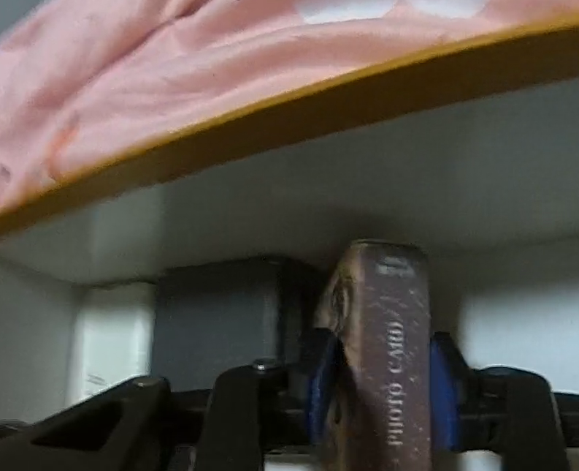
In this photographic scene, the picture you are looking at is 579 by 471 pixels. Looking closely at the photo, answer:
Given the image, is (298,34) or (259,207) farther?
(298,34)

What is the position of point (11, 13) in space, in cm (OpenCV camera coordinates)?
(-80.0, -59.2, 129.6)

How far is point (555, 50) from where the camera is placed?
87mm

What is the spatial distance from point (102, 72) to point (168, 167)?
0.256m

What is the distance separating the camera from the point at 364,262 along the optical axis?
0.464 feet

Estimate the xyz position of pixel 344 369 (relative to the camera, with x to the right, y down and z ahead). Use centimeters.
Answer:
(1.3, 3.4, 13.5)

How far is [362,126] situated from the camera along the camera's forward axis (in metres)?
0.120

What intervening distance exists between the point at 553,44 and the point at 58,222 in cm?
17.2

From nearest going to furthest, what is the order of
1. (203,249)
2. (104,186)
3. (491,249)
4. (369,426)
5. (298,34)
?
(369,426) → (104,186) → (491,249) → (203,249) → (298,34)

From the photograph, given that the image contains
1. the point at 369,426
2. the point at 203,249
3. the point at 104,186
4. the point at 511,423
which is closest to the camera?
the point at 511,423

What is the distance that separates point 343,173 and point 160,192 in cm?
5.7

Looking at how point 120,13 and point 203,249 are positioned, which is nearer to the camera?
point 203,249

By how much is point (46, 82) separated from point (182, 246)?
252mm

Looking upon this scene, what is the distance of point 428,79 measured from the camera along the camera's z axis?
101 millimetres

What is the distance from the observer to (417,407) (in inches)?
5.08

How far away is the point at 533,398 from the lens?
81mm

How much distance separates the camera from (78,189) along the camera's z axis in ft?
0.537

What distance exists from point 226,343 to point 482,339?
0.098 metres

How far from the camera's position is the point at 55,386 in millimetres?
257

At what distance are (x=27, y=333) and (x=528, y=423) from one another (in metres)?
0.243

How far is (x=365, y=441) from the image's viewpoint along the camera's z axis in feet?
0.417

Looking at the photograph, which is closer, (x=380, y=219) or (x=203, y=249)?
(x=380, y=219)

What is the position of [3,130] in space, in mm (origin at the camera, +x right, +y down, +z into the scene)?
(-244, -83, 410)
